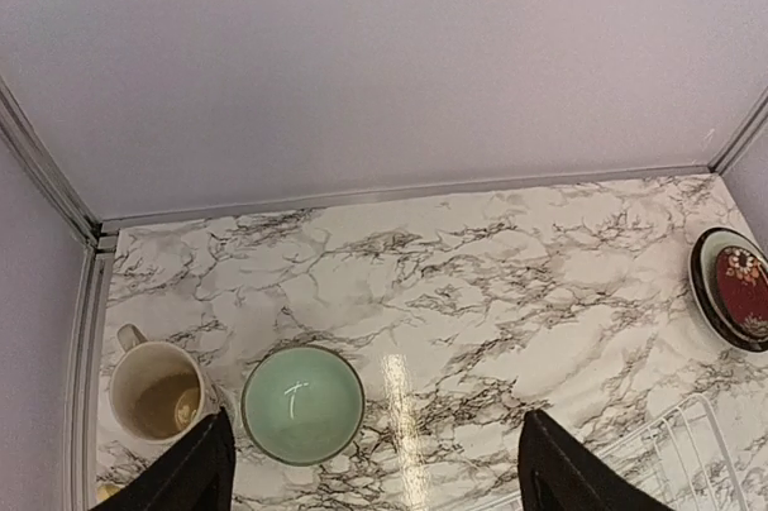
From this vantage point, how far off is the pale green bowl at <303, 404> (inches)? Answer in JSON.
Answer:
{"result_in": 16.9}
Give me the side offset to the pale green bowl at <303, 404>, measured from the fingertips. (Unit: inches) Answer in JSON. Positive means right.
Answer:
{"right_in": -3.0}
